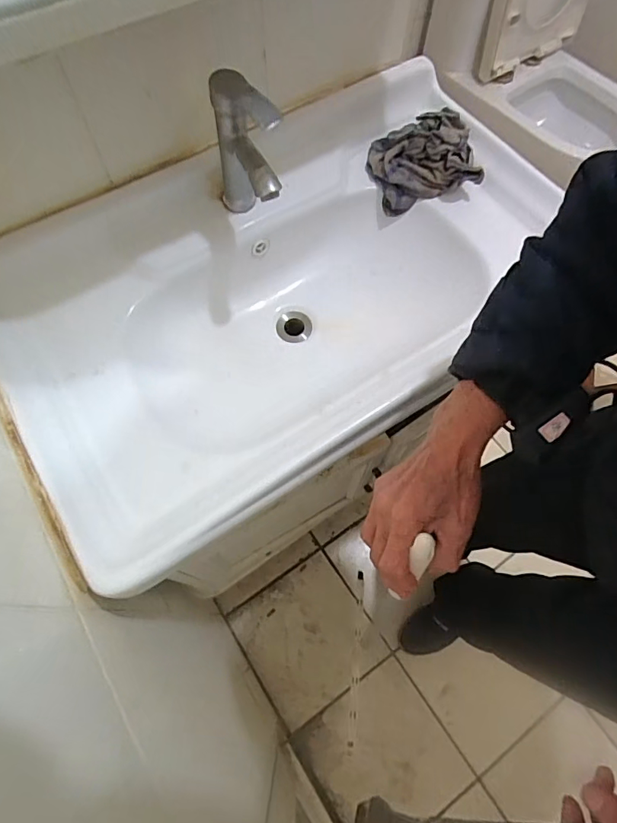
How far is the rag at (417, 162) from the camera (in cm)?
72.0
